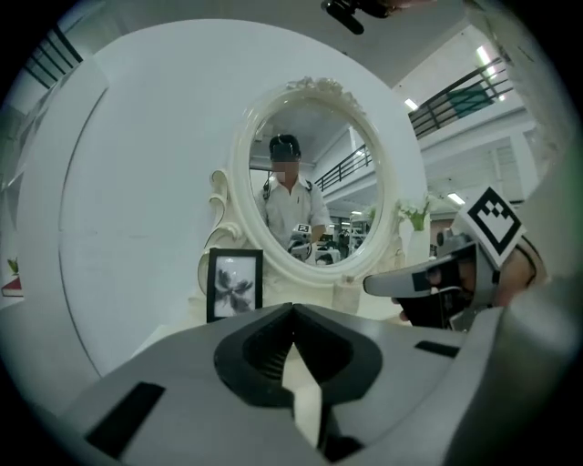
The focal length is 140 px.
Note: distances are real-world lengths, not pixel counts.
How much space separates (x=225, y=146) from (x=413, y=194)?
2.457 feet

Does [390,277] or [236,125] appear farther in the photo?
[236,125]

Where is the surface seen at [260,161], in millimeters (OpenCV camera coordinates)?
(-83, -202, 349)

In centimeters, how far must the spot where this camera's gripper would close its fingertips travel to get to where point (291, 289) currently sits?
24.3

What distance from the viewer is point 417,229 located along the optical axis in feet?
1.158

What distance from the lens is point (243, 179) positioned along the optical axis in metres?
0.306

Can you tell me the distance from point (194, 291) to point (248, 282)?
0.155 meters

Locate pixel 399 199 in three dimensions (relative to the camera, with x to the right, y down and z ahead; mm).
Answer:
(375, -119, 392)

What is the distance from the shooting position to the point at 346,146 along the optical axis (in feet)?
1.413

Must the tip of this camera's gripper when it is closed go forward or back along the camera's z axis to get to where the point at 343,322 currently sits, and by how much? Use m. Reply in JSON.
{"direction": "back", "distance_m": 0.040}

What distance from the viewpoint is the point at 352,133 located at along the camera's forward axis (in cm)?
42.7

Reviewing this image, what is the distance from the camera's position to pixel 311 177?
1.340 ft

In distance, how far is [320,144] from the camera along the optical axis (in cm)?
41.3

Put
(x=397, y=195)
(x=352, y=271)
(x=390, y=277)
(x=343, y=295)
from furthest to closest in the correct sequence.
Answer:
1. (x=397, y=195)
2. (x=352, y=271)
3. (x=343, y=295)
4. (x=390, y=277)

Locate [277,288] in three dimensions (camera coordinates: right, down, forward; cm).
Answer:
(-3.2, 13.7, 32.8)

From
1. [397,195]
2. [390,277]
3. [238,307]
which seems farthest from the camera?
[397,195]

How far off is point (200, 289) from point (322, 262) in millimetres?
329

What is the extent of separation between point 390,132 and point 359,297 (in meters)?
0.696

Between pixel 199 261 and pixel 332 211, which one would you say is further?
pixel 332 211

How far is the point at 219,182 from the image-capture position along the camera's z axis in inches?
11.28

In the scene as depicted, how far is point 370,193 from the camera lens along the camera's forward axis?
0.446m

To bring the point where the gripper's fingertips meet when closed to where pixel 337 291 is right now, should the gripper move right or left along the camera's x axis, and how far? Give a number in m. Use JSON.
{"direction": "right", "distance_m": 0.103}

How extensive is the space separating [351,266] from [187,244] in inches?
17.19

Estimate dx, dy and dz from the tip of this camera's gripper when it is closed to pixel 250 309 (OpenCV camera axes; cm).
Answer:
(-8.7, 10.0, 14.1)

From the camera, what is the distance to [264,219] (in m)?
0.326

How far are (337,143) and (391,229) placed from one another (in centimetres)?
35.5
